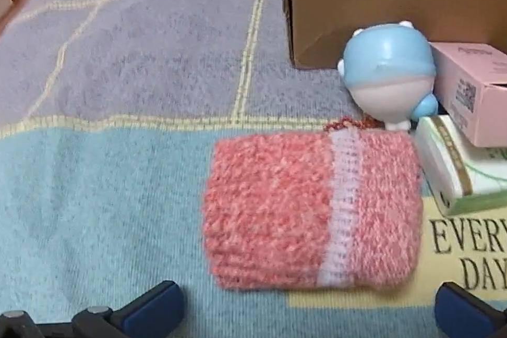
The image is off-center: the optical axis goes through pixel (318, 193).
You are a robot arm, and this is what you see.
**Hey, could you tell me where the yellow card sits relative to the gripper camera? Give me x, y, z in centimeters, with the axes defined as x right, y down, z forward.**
(8.0, 2.6, 16.0)

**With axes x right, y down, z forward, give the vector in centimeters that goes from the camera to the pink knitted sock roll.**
(-0.4, 0.5, 13.2)

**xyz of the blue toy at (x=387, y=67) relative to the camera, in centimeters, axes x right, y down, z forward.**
(3.4, -5.6, 16.4)

